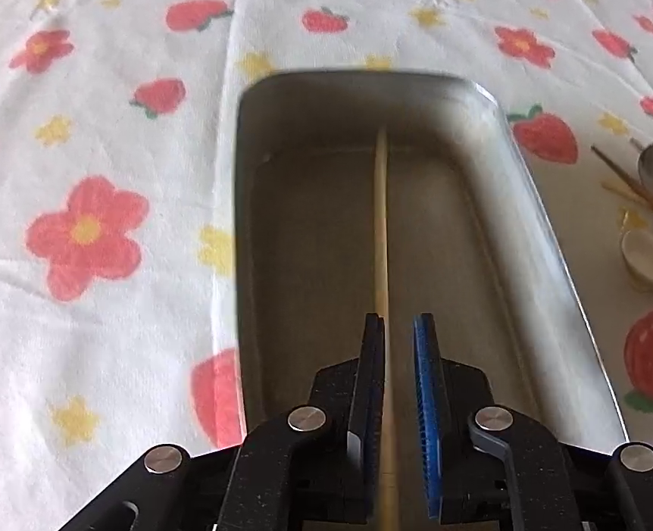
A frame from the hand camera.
The camera is separated from the point at x=622, y=287 by twenty-two centimetres.
Seen from the camera, the metal tray near x=553, y=243 lies at a depth of sixteen centimetres.
Measured from the camera, the point at x=98, y=196 is twenty-two centimetres away.
Comparing the point at x=318, y=98 and the point at x=526, y=185, the smaller distance from the camera belongs to the point at x=526, y=185.
From the look of it, the point at x=130, y=485 is seven centimetres from the camera.
When the point at x=387, y=213 and the point at x=363, y=474 are compared by distance to the camera, the closer is the point at x=363, y=474.
